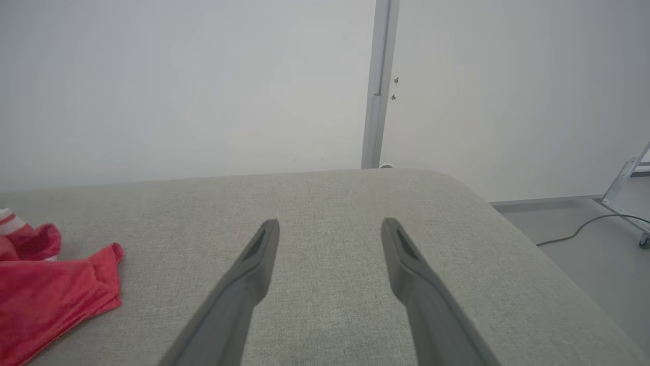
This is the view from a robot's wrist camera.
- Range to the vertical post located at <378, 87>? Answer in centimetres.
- Approximately 59.3cm.
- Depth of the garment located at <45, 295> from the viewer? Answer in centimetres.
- 17.3cm, roughly.
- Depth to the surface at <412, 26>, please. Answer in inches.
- Its depth is about 21.5in.
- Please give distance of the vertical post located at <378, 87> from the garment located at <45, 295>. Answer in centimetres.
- My estimate is 61.9cm.
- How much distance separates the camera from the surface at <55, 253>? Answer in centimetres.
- About 22.3cm from the camera.
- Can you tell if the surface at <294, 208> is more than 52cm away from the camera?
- No.
